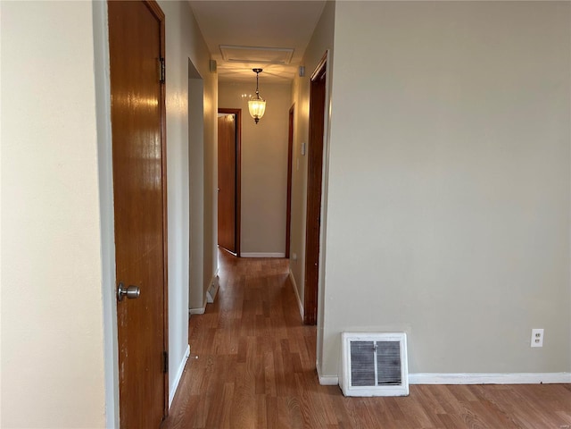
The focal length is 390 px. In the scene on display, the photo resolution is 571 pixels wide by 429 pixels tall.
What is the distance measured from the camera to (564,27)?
220 centimetres

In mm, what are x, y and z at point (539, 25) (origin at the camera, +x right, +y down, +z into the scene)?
(1430, -1063, 2195)

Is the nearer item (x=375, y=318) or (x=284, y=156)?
(x=375, y=318)

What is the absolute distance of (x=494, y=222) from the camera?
7.61ft

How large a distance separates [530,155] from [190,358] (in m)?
2.50

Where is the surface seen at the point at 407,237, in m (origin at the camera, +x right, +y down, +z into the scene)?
(0.72, 0.13, 2.30)

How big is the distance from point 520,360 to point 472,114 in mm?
1552

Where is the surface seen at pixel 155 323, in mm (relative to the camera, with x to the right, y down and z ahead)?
(-601, 502, 1805)

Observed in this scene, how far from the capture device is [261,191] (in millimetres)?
5457

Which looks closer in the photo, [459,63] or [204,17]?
[459,63]

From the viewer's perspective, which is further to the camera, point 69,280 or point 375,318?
point 375,318

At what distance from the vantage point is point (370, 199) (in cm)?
226

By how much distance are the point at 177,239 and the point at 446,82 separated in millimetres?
1773

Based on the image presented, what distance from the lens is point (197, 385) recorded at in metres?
2.34

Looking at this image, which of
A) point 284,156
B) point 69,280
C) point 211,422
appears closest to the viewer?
point 69,280

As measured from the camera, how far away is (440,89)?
7.24 ft

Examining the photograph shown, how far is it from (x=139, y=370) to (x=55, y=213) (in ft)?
2.59

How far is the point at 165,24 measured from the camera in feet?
6.10

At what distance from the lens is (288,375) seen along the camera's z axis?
2.49 metres

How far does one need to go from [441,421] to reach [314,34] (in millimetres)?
2672

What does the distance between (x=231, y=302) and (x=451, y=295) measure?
2.10m

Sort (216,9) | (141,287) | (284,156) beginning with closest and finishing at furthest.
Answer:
1. (141,287)
2. (216,9)
3. (284,156)

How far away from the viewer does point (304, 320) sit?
330 cm
